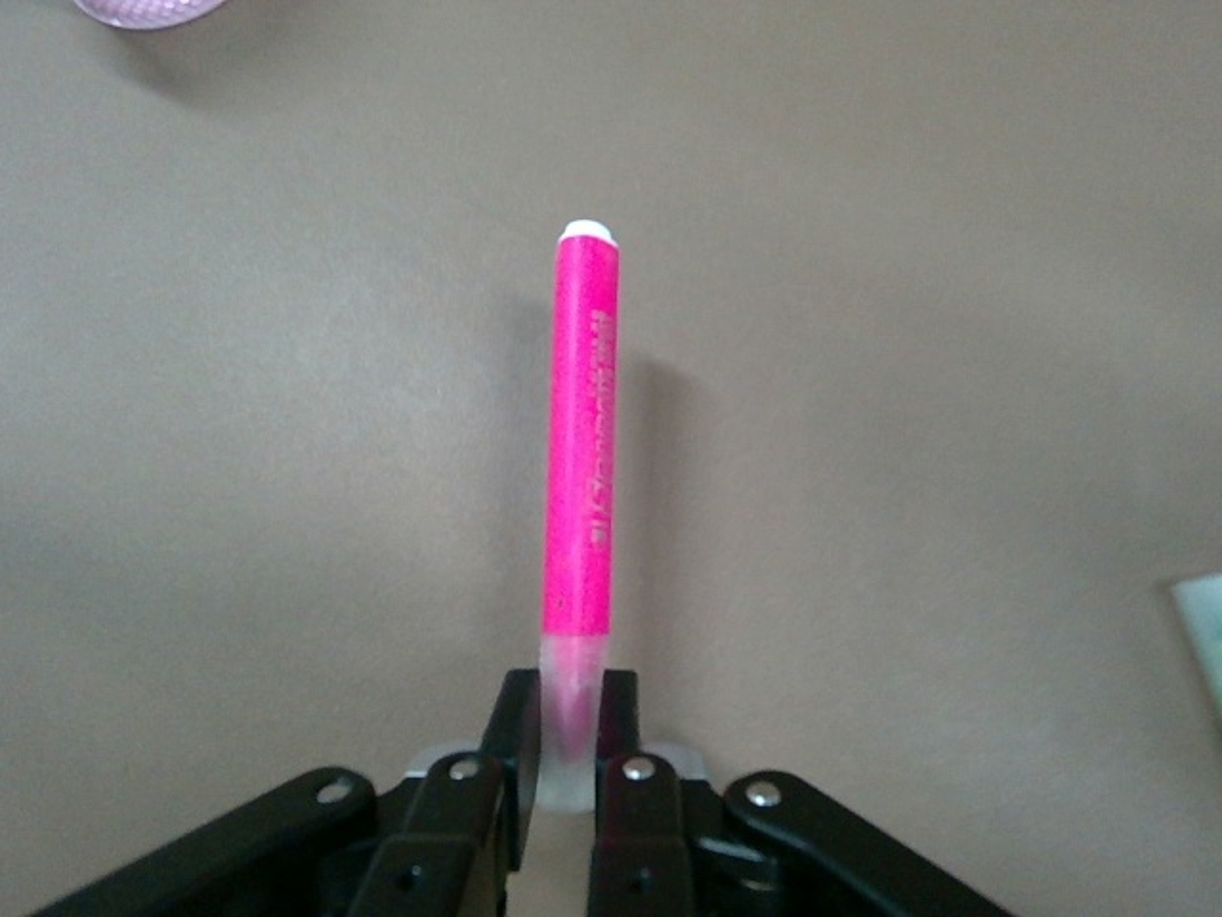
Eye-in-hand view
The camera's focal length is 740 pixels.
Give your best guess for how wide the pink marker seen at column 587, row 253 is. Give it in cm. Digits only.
1.4
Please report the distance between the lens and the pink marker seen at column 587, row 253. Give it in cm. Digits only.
16.8
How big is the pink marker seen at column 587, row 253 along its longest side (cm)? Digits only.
13.0
